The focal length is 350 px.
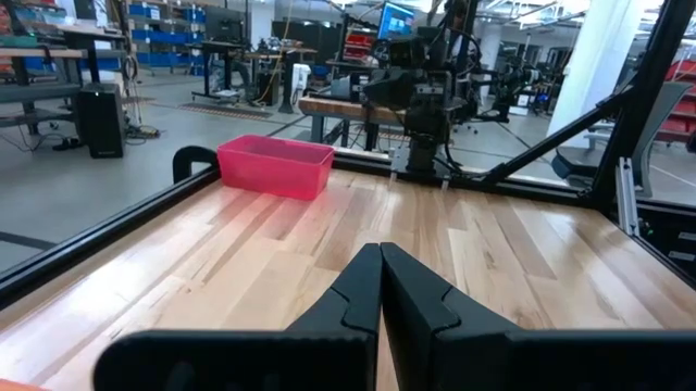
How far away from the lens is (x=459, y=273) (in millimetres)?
439

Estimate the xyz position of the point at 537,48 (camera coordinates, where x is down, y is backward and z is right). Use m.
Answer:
(-1.738, -4.030, 2.161)

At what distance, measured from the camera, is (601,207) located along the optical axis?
2.282ft

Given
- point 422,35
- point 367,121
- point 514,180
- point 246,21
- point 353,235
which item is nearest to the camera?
point 353,235

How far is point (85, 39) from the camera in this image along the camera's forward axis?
3.19 meters

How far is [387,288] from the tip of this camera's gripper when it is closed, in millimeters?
23

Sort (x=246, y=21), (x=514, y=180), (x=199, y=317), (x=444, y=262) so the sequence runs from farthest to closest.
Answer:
(x=246, y=21) → (x=514, y=180) → (x=444, y=262) → (x=199, y=317)

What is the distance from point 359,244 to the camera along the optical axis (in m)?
0.48

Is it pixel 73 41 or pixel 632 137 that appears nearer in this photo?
pixel 632 137

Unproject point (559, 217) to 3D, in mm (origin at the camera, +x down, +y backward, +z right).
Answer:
(35, -647, 386)

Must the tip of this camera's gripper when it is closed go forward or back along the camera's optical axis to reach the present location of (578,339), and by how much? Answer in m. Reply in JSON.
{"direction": "back", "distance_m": 0.075}

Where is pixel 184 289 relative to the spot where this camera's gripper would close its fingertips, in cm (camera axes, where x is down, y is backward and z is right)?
(7.3, -24.5, -17.8)

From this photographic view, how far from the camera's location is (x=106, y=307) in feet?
1.04

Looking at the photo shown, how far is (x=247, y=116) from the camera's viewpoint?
16.223 ft

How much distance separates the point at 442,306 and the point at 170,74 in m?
6.56

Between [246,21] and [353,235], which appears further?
[246,21]

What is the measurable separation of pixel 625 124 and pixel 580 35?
13.211ft

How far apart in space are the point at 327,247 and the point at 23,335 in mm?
300

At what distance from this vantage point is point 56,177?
2.68 meters

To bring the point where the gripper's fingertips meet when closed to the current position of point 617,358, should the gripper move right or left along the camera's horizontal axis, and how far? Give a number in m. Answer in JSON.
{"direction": "right", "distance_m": 0.017}

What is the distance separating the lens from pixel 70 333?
11.30 inches

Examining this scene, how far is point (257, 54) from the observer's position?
4905 mm

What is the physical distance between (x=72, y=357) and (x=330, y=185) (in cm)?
46.8

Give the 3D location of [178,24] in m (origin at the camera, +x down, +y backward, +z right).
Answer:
(-2.485, -4.972, -2.444)

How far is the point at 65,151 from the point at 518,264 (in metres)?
3.98

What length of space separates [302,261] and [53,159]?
362.4 cm

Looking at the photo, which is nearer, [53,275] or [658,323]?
[53,275]
